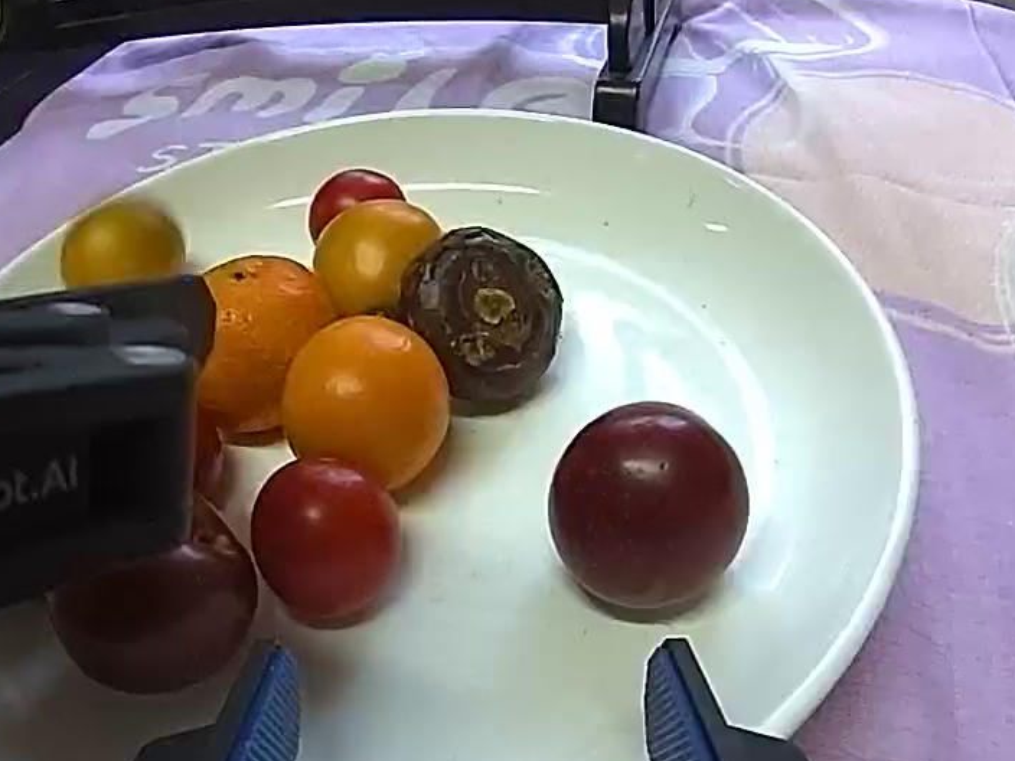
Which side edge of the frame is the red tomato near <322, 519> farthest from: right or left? right
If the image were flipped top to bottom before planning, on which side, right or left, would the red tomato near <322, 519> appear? left
